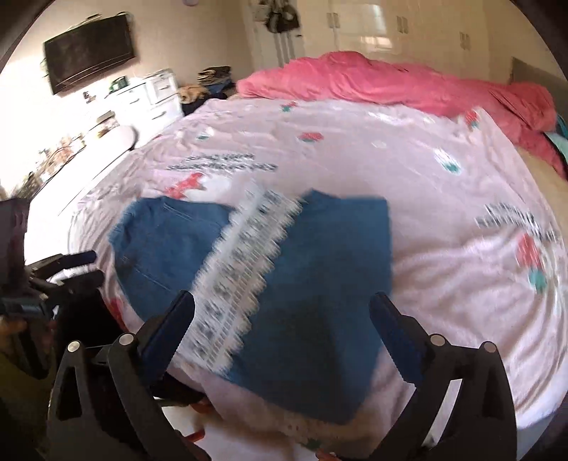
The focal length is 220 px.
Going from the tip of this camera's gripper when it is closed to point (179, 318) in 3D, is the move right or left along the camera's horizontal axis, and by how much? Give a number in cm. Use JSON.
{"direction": "left", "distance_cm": 5.0}

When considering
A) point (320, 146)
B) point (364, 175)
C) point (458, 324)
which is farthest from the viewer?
point (320, 146)

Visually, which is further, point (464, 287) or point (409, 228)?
point (409, 228)

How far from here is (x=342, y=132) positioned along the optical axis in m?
0.445

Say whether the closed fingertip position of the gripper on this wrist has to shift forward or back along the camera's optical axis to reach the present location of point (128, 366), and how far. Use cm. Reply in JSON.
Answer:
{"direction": "back", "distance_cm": 8.1}

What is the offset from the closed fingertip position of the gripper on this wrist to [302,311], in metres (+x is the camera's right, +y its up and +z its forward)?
(0.016, -0.028, 0.041)

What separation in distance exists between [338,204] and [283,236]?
0.241 ft

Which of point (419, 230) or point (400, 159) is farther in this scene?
point (400, 159)

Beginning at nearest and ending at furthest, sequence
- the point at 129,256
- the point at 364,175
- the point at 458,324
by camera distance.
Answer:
the point at 458,324
the point at 129,256
the point at 364,175

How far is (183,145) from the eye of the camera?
0.515 m

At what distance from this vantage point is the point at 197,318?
0.177 meters

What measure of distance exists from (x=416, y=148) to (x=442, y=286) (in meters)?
0.325

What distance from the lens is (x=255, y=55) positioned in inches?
100.81

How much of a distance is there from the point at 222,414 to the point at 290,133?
0.513 metres

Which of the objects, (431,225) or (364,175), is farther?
(364,175)

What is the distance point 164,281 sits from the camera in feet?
0.673

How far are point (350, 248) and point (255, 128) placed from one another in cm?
43.9

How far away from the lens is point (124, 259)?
0.212 m

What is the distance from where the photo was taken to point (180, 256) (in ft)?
0.746

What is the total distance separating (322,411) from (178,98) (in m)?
1.900

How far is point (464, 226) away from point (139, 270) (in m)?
0.412

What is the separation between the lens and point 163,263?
0.719ft

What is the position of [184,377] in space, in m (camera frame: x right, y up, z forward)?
(-0.100, -0.147, 0.169)

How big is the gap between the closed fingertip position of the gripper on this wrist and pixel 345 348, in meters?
0.073

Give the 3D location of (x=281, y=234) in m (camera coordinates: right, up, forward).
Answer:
(-0.001, -0.001, 0.219)

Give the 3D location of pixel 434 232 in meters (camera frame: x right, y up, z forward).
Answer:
(0.186, 0.002, 0.219)

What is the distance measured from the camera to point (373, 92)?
2.030 ft
